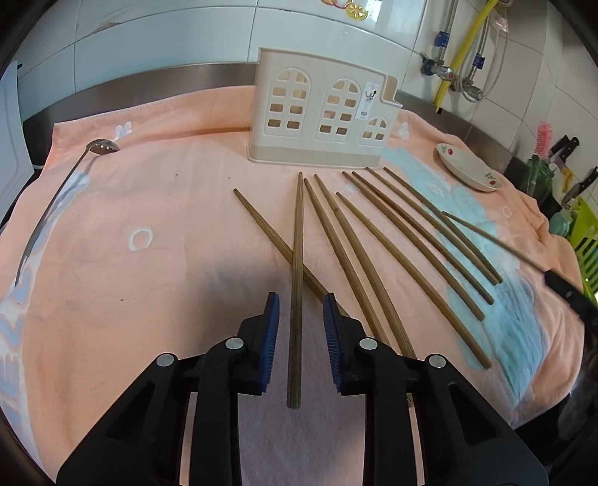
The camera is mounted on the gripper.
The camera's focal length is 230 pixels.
Comparing point (x=110, y=274) with point (x=303, y=45), the nearer to the camera is point (x=110, y=274).
The camera depth at point (x=153, y=135) is 26.8 centimetres.
Between point (x=110, y=274) and point (x=153, y=135), the distance is 24.3 centimetres.
From the lens, point (x=302, y=325) is about 14.2 centimetres away.
Measured from the camera, point (x=359, y=301) is 16.0 centimetres away.
The estimated distance from point (x=359, y=301) to point (x=340, y=193) is 12.9 centimetres.
